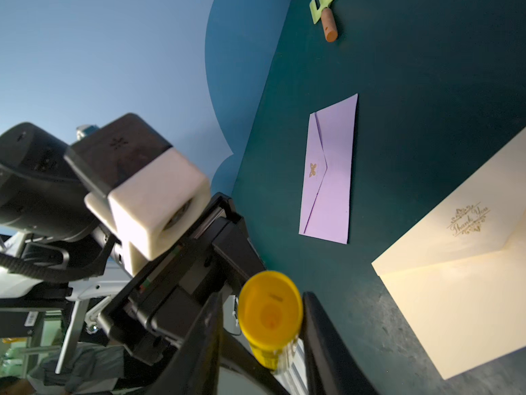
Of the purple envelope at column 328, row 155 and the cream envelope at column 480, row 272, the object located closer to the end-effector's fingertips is the cream envelope.
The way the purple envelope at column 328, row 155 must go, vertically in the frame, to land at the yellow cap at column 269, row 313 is down.
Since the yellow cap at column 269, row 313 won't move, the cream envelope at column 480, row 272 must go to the left in the image to meet it.
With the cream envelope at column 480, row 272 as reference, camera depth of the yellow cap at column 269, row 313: closer.
